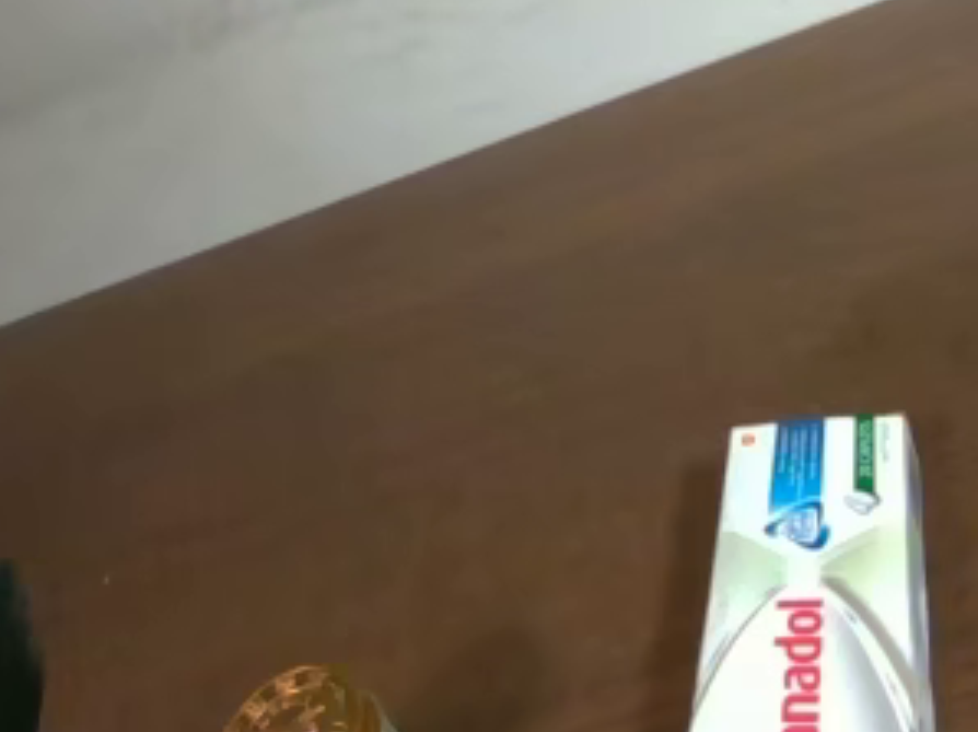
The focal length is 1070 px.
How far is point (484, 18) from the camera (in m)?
0.601
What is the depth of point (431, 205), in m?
0.591
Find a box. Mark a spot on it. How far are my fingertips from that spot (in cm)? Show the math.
Where the fingertips would meet: at (548, 610), depth ≈ 9.5 cm
Box: at (808, 717), depth ≈ 23.4 cm
Ahead = object depth - fingertip depth = 23.4 - 9.5 = 13.9 cm
Right of the fingertips ≈ 5.6 cm
Down from the fingertips ≈ 7.3 cm
Straight-line distance = √(ahead² + right² + down²) = √(13.9² + 5.6² + 7.3²) = 16.7 cm
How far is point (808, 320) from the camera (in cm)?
39.5
